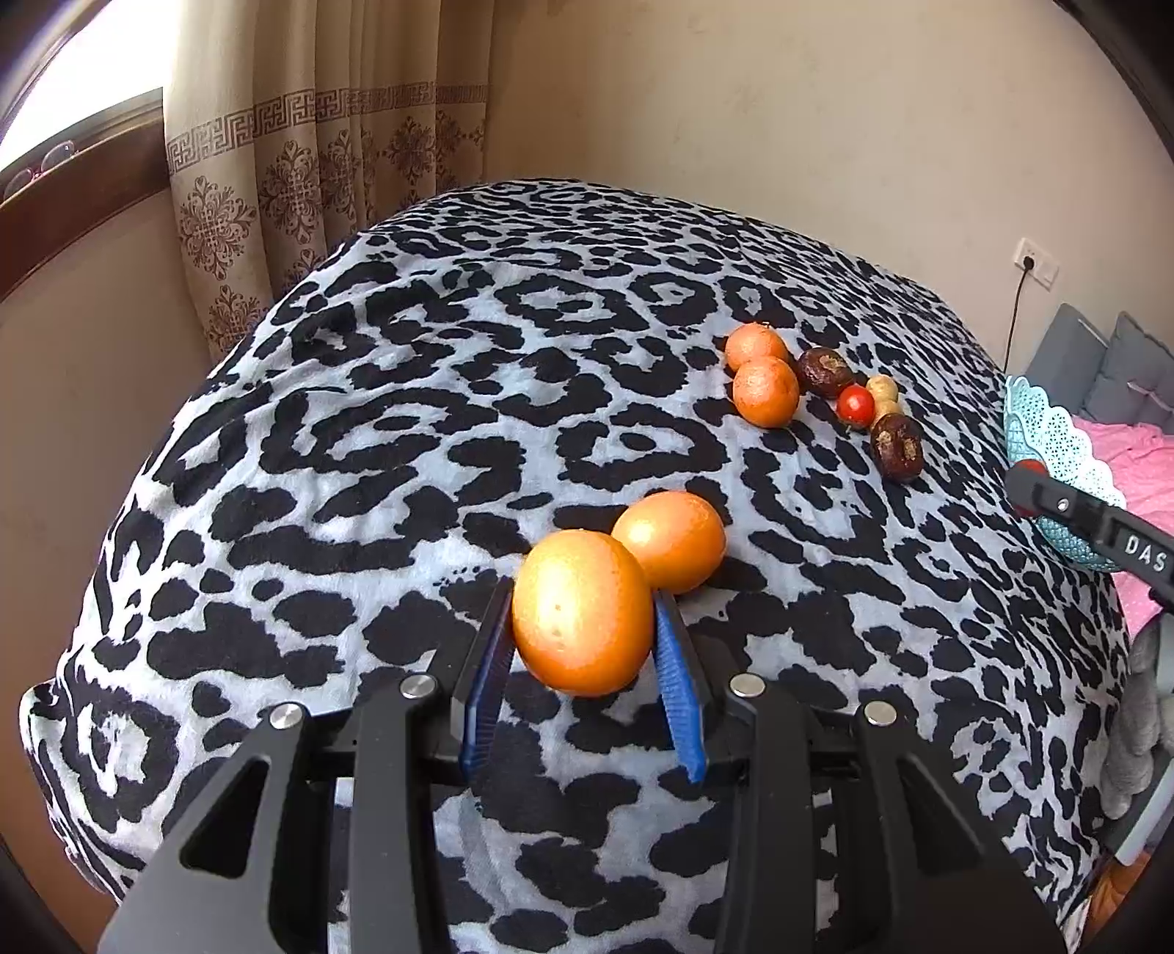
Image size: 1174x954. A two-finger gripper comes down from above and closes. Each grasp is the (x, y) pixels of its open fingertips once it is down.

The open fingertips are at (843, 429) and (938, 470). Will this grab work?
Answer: Yes

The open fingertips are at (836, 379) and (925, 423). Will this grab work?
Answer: No

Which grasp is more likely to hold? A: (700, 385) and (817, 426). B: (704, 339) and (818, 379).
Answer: A

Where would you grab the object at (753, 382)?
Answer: [[710, 385], [809, 418]]

